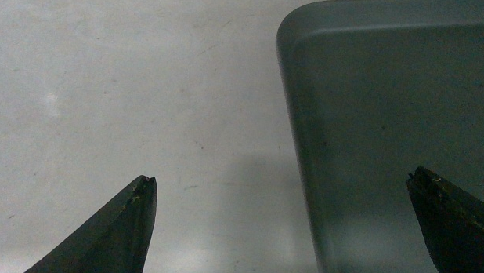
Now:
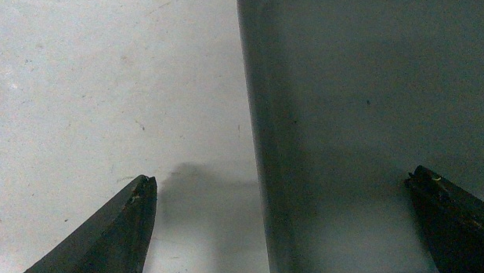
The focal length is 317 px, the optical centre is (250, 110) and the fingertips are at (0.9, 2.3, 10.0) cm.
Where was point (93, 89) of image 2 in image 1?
[160, 115]
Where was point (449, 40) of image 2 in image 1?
[446, 76]
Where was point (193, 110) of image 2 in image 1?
[242, 133]
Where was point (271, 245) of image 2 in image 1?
[312, 239]
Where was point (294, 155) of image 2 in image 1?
[324, 170]
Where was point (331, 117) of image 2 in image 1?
[354, 139]
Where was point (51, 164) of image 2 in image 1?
[130, 175]
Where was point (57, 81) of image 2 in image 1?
[131, 109]
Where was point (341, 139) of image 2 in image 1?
[362, 158]
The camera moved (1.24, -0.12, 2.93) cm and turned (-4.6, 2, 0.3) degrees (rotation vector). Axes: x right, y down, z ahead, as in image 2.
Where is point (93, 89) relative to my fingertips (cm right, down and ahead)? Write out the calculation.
Same point in image 1: (160, 115)
Lens distortion: small
With the camera's turn undone = (160, 115) rotated by (4.6, -2, -0.3) degrees = (148, 90)
Shift in x = 148 - 93 = 55 px
Pixels from centre = 148 - 250 = -102 px
Depth = (focal length * move right - pixels from centre * move ahead) / shift = (317 * 1.24 - (-102) * 2.93) / 55 = (393.08 - (-298.86)) / 55 = 691.94 / 55 = 12.6 cm
Right of the camera = (x - centre x) * depth / focal length = (93 - 250) * 12.6 / 317 = -6.2 cm
Down from the camera = (y - centre y) * depth / focal length = (89 - 110) * 12.6 / 317 = -0.8 cm
Offset = (right, down, depth) - fingertips = (-6.2, -0.8, 12.6) - (0.9, 2.3, 10.0) = (-7.1, -3.1, 2.6) cm
Between the fingers? no
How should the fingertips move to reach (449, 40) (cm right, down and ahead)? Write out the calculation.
Same point in image 1: (446, 76)
Lens distortion: small, but there's too little parallax to triangulate reliably
Depth: about 14.7 cm
Right of the camera: about 9.4 cm
Down from the camera: about -3.3 cm
Offset = (right, down, depth) - fingertips = (9.4, -3.3, 14.7) - (0.9, 2.3, 10.0) = (8.5, -5.6, 4.7) cm
Between the fingers? no
